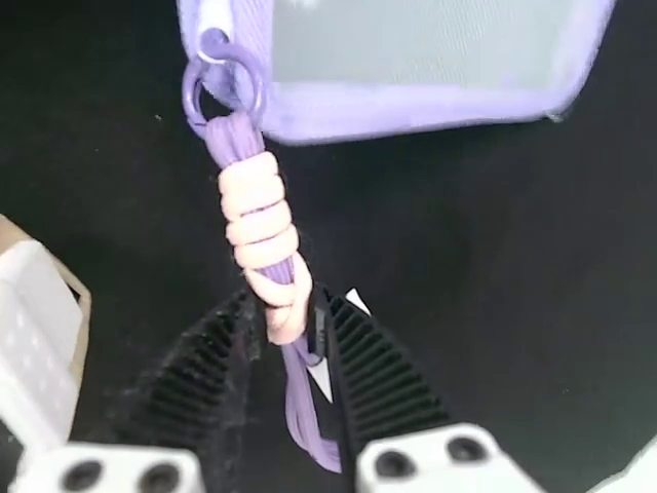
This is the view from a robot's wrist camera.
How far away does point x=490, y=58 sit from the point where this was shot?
About 226 mm

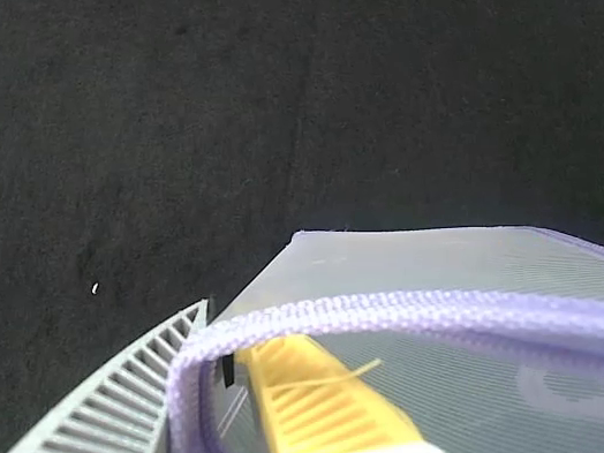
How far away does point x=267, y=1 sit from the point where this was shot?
About 277 mm

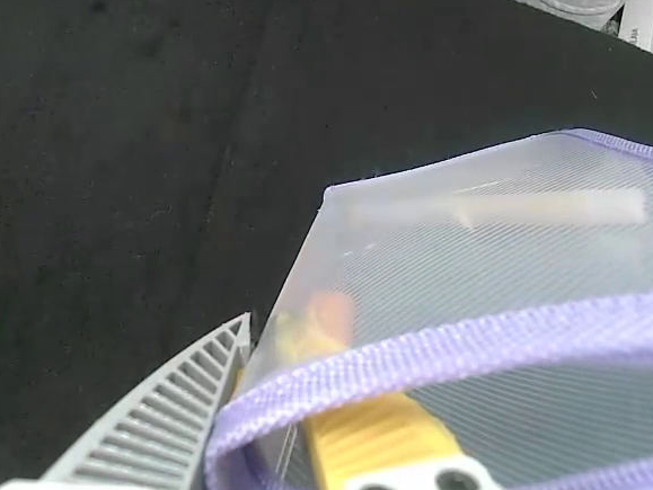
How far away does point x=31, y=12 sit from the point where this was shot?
About 324 mm

